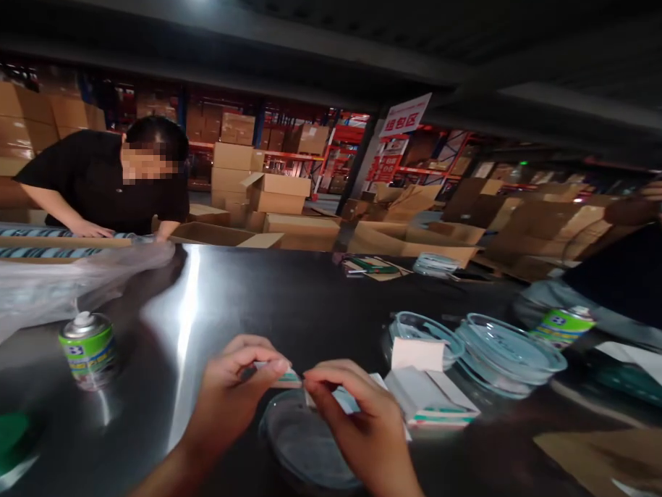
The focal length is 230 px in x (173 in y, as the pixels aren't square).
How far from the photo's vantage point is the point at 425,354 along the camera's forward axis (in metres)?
0.540

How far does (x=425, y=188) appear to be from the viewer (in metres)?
4.452

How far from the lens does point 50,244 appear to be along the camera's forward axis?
46.4 cm

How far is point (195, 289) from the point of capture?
306.8cm

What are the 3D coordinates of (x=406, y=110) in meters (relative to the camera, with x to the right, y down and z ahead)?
(1.113, -2.883, 4.039)

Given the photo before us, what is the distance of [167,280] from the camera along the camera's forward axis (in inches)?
26.81

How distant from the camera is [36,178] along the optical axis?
0.459 metres

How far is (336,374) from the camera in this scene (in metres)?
0.236

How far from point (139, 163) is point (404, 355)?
92.9 centimetres

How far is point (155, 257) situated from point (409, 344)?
2.383 feet

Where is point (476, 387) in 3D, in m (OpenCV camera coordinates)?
(0.298, 0.402, 0.643)

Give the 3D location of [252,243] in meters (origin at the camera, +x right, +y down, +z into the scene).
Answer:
(-0.595, -0.050, 1.686)

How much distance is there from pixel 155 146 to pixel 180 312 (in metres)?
3.092

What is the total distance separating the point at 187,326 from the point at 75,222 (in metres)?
2.780

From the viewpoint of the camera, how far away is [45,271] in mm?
334

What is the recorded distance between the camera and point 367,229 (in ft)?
6.519
